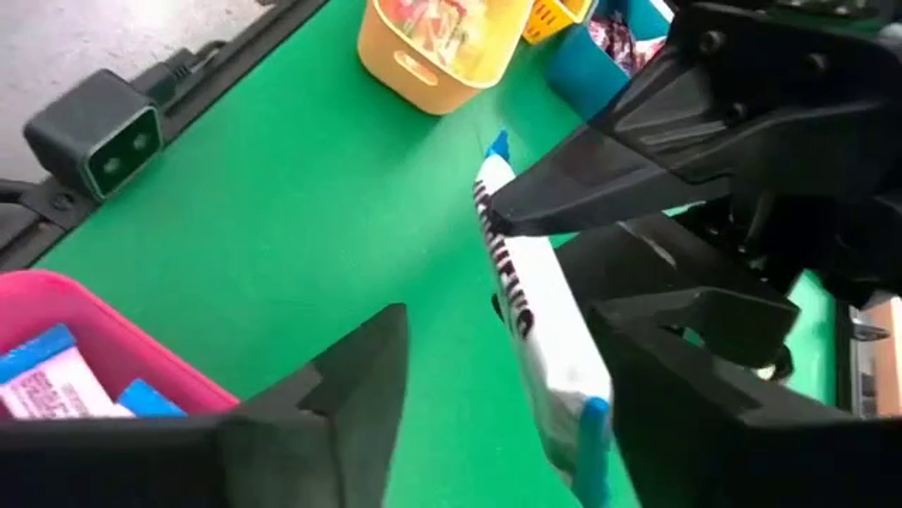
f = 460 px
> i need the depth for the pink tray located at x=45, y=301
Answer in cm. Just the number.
18.1
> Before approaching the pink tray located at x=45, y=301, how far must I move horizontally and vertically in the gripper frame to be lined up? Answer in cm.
17.2 to the left; 2.7 down
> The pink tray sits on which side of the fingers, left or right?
left
